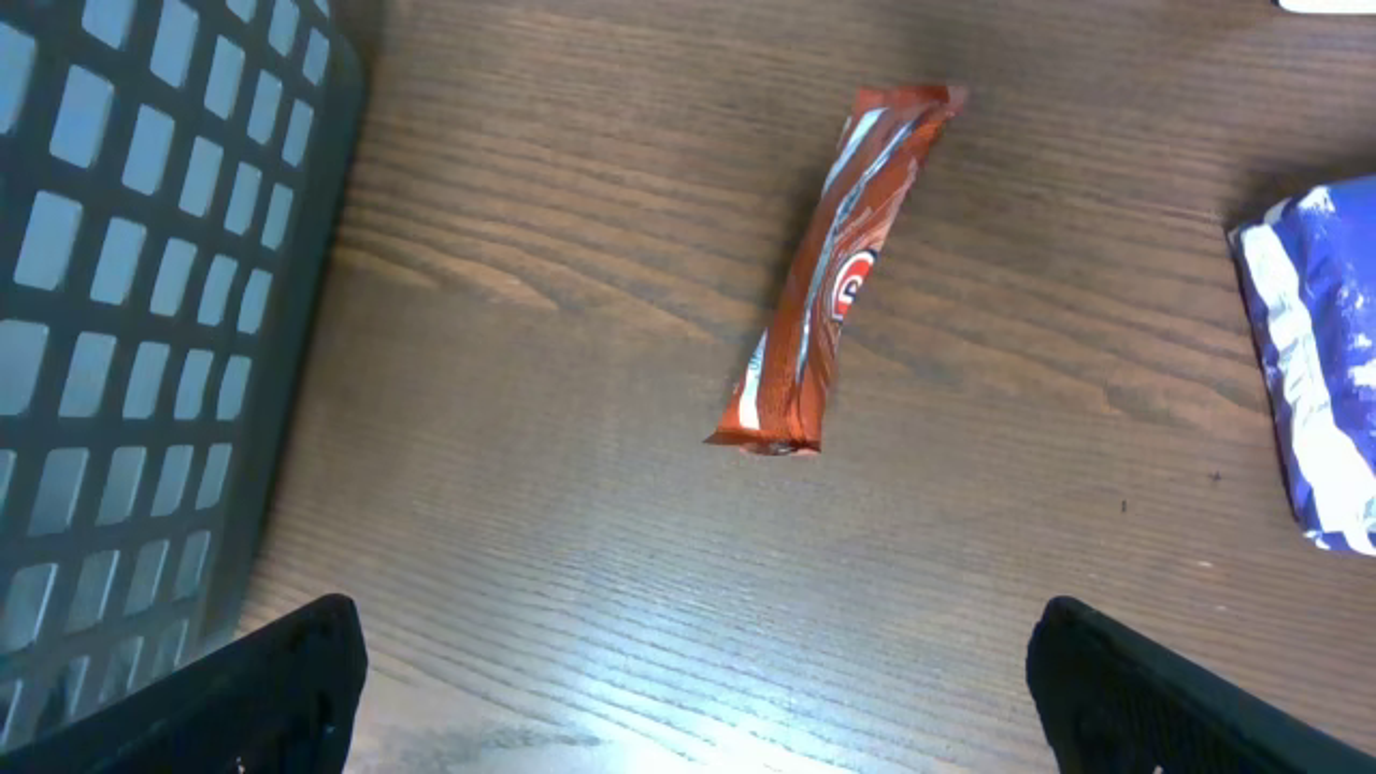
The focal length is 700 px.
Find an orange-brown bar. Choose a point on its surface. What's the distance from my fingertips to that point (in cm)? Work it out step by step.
Where the fingertips would meet: at (685, 637), depth ≈ 9.5 cm
Orange-brown bar: at (770, 420), depth ≈ 26.8 cm
Forward = object depth − fingertip depth = 26.8 − 9.5 = 17.3 cm
Right of the fingertips ≈ 3.1 cm
Down from the fingertips ≈ -2.2 cm
Straight-line distance = √(forward² + right² + down²) = √(17.3² + 3.1² + (-2.2)²) = 17.7 cm
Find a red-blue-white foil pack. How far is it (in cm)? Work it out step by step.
Location: (1306, 250)
Edges: (1303, 196), (1303, 529)
Size in the image = 529 − 196 = 333 px
Real size ≈ 13.3 cm
Distance from the camera = focal length × real size ÷ size in the image = 700 × 13.3 ÷ 333 = 28.0 cm
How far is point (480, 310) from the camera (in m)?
0.33
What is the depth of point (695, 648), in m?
0.31
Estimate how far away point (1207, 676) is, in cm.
7.0
